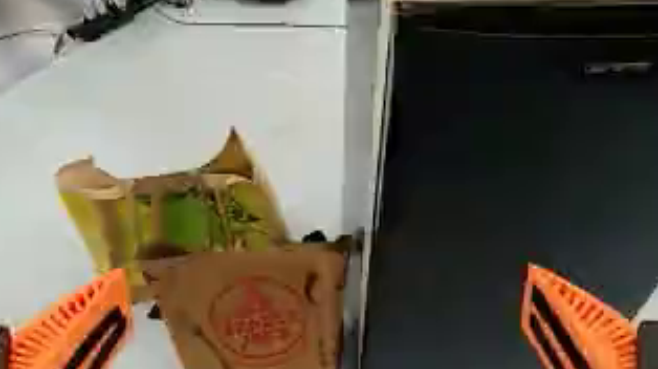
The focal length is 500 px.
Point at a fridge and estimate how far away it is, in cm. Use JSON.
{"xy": [575, 193], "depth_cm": 62.5}
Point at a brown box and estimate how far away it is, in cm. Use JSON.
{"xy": [256, 319], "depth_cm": 90.5}
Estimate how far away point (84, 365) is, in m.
0.15
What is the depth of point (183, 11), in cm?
239.9
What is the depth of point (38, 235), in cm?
132.1
